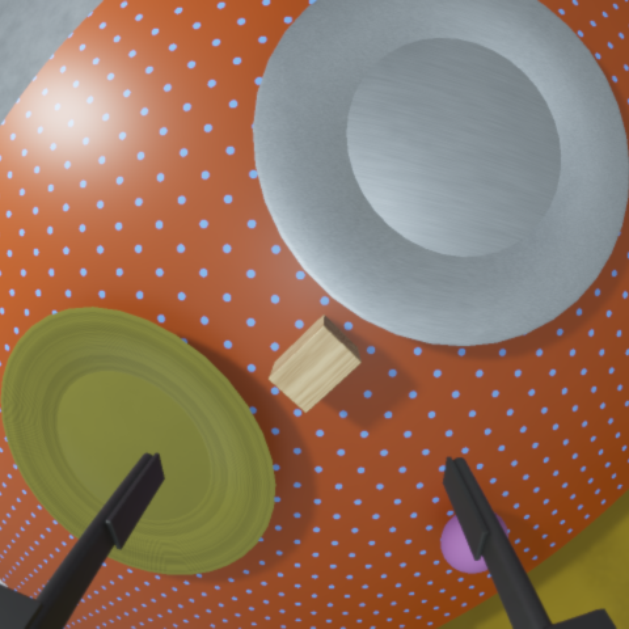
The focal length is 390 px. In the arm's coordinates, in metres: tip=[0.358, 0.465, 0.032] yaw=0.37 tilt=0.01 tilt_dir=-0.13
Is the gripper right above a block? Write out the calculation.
Block: pixel (315, 363)
Going straight down, the gripper lands at: (311, 358)
Offset right in the picture ≈ 0.002 m
Offset up in the picture ≈ -0.004 m
Picture right, in the arm's axes = (cos(yaw), sin(yaw)) = (cos(0.37), sin(0.37)) = (0.932, 0.362)
Picture up, in the arm's axes = (-sin(yaw), cos(yaw)) = (-0.362, 0.932)
Move = offset right · picture right + offset up · picture up = 0.002 · (0.932, 0.362) + (-0.004) · (-0.362, 0.932) = (0.003, -0.003) m
Goal = tip + move = (0.358, 0.465) + (0.003, -0.003) = (0.361, 0.462) m
Length of the move = √(0.003² + (-0.003)²) = 0.004 m
Lined up (within 0.02 m)? 0.004 < 0.02, so yes
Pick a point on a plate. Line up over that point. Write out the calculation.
Plate: pixel (442, 163)
Going straight down, the gripper lands at: (311, 358)
Offset right in the picture ≈ 0.084 m
Offset up in the picture ≈ 0.120 m
Picture right, in the arm's axes = (cos(yaw), sin(yaw)) = (cos(0.37), sin(0.37)) = (0.932, 0.362)
Picture up, in the arm's axes = (-sin(yaw), cos(yaw)) = (-0.362, 0.932)
Move = offset right · picture right + offset up · picture up = 0.084 · (0.932, 0.362) + 0.120 · (-0.362, 0.932) = (0.035, 0.142) m
Goal = tip + move = (0.358, 0.465) + (0.035, 0.142) = (0.393, 0.607) m
Length of the move = √(0.035² + 0.142²) = 0.146 m
Lined up already (within 0.02 m)? 0.146 ≥ 0.02, so no
